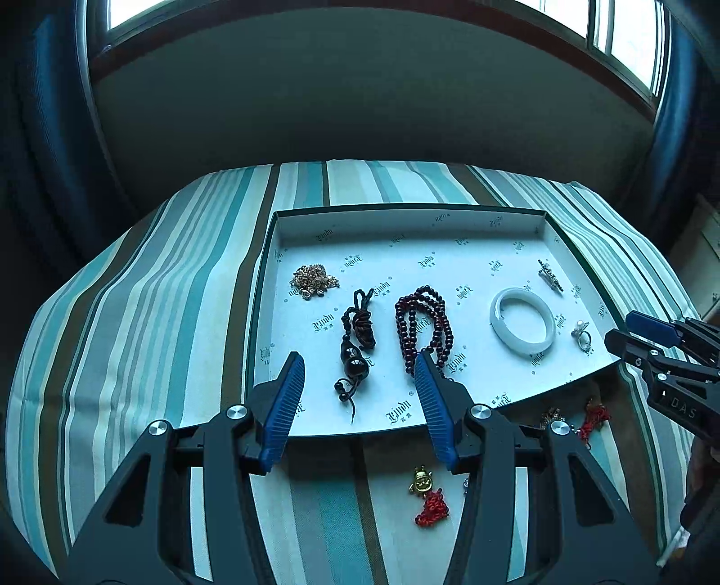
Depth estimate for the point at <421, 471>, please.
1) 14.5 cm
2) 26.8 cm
1) 14.5 cm

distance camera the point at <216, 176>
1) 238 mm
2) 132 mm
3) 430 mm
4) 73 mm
3) 430 mm

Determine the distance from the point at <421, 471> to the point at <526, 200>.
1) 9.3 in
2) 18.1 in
2) 18.1 in

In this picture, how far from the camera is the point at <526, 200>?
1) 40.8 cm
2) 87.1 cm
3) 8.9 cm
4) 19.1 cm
1) 40.8 cm

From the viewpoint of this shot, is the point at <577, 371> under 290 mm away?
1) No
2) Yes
2) Yes

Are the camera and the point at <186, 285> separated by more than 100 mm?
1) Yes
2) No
1) Yes

